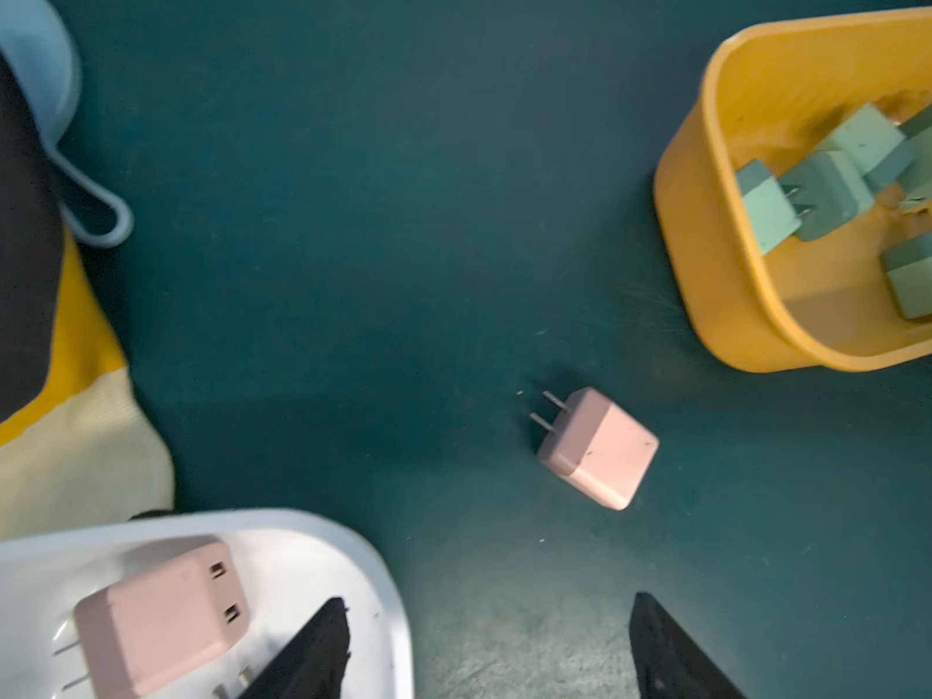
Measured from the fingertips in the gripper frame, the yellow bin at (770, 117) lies 6.7 inches to the right, 4.3 inches up and 8.4 inches forward.
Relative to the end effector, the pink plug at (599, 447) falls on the right.
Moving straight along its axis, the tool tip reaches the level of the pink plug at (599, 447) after 3.4 inches.
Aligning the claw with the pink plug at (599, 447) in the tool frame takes 2.0 inches to the right and 1.0 inches down.
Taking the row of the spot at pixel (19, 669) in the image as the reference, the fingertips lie above it.
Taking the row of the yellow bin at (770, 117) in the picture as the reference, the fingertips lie below it.
